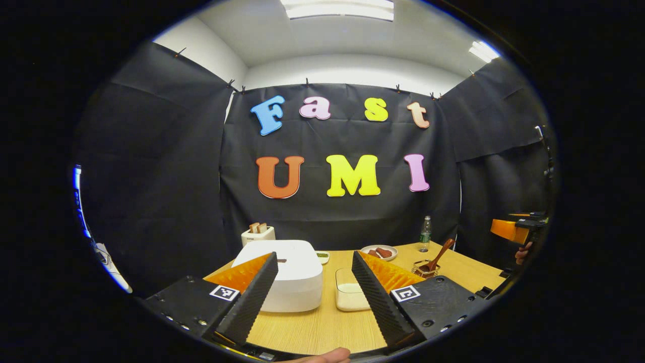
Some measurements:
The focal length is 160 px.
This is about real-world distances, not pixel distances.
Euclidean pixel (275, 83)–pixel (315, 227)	1.299 m.
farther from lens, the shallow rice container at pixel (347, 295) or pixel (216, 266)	Pixel (216, 266).
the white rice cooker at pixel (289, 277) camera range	0.288 m.
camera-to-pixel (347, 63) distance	1.117 m.
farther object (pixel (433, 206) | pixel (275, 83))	Pixel (275, 83).
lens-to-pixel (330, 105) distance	1.007 m.
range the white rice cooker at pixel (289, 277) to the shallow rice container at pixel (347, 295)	0.201 m.
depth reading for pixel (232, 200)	0.927 m.
